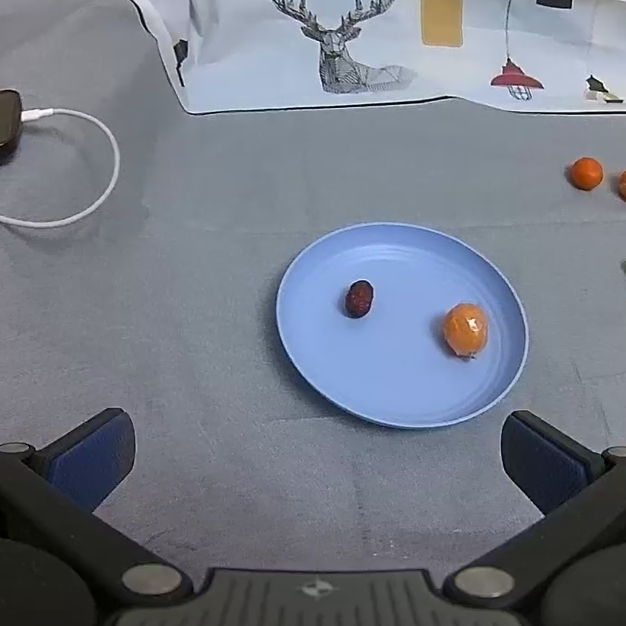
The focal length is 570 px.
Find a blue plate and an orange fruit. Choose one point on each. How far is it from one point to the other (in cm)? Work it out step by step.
Blue plate: at (339, 258), depth: about 48.0 cm
Orange fruit: at (465, 330), depth: about 42.1 cm
Offset in the image plane: about 11.0 cm
Depth offset = 48.0 - 42.1 = 5.9 cm
Distance = sqrt(offset in the image plane^2 + depth offset^2) = sqrt(11.0^2 + 5.9^2) = 12.5 cm
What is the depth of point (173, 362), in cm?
39.0
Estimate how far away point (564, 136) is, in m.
0.652
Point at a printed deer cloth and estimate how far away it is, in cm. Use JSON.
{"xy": [415, 22], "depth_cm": 71.2}
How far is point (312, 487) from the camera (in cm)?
35.8
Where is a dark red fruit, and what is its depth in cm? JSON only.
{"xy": [358, 297], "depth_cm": 44.5}
